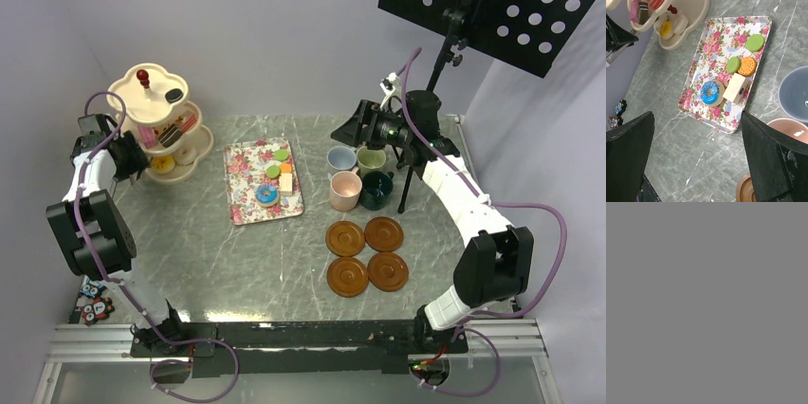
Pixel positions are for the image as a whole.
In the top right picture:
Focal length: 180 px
how wide would u say the cream block at column 737, row 88 is
Report lengths in inches. Approximately 1.6 inches
How far is the cream block at column 737, row 88 from where the picture was taken? Report lengths in inches. Approximately 16.0 inches
Give an estimate of the overall length of the cream block at column 737, row 88. Report lengths in inches. Approximately 2.6 inches
Say the depth of the blue donut at column 710, row 92. Report lengths in inches. Approximately 17.8 inches
